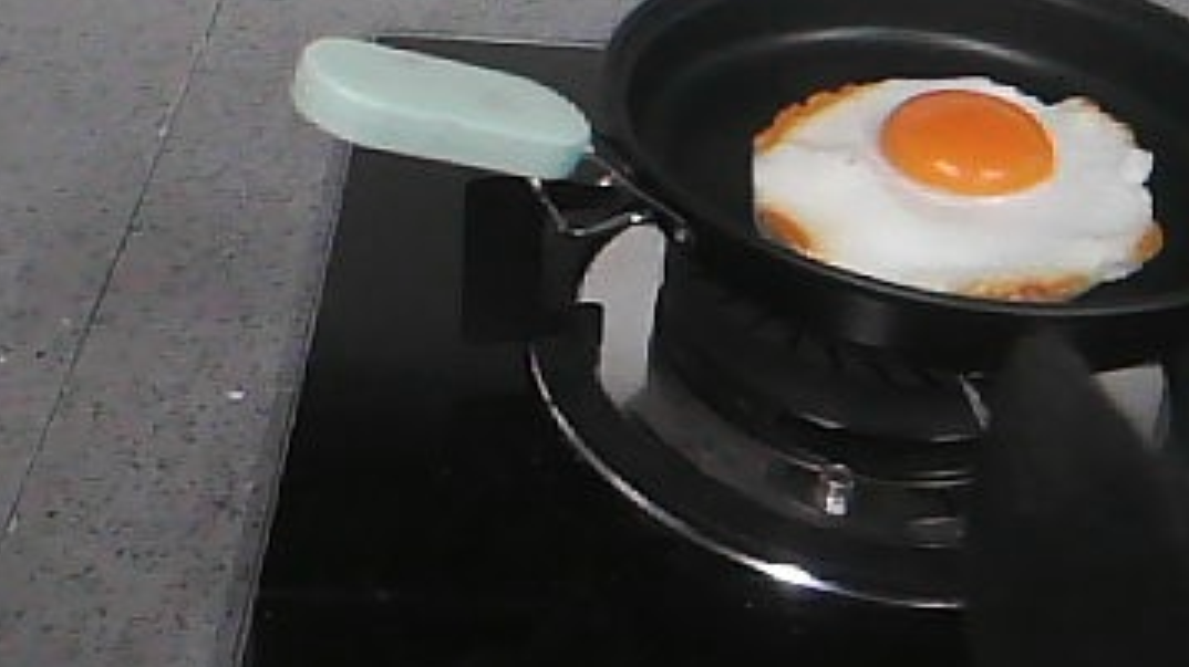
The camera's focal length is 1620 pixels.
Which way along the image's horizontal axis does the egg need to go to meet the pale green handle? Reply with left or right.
left
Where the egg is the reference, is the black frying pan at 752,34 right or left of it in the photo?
left
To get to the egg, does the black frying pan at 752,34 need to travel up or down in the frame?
down
